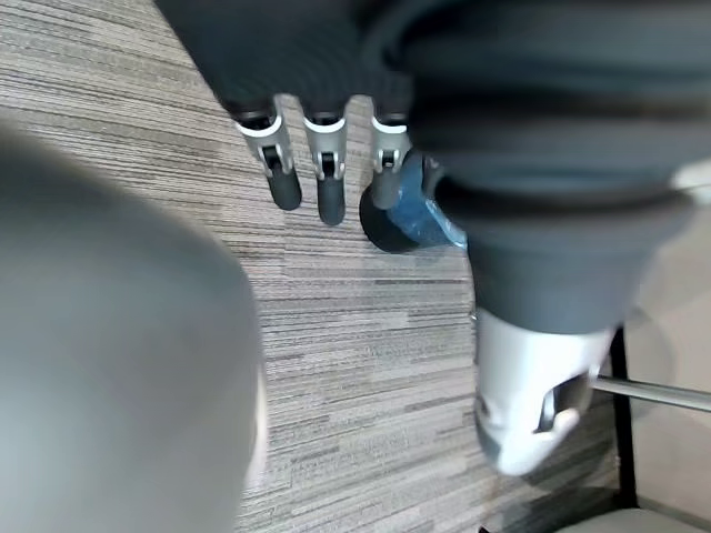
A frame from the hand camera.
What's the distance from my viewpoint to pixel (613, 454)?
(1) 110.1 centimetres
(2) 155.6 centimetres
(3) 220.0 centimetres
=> (1) 110.1 centimetres
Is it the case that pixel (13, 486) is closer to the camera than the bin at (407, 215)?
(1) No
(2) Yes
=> (2) Yes
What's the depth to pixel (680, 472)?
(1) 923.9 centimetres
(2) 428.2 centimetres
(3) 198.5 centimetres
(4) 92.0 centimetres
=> (4) 92.0 centimetres
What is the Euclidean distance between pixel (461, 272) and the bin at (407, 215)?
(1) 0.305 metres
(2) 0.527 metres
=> (1) 0.305 metres
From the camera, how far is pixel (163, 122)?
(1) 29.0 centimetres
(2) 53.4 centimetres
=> (2) 53.4 centimetres
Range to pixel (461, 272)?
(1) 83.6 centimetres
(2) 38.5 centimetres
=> (1) 83.6 centimetres
